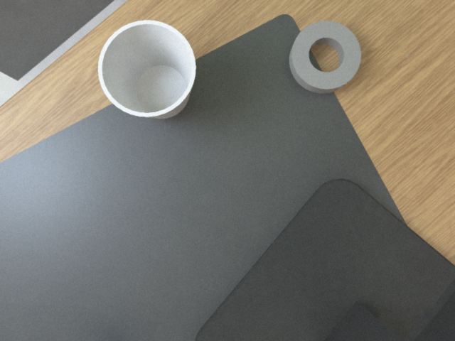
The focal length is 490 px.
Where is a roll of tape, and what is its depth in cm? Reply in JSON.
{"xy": [333, 39], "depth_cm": 44.4}
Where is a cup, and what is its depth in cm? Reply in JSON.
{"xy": [147, 69], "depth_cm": 45.7}
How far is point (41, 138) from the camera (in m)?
0.459
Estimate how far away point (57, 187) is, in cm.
45.6
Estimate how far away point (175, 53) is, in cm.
41.9
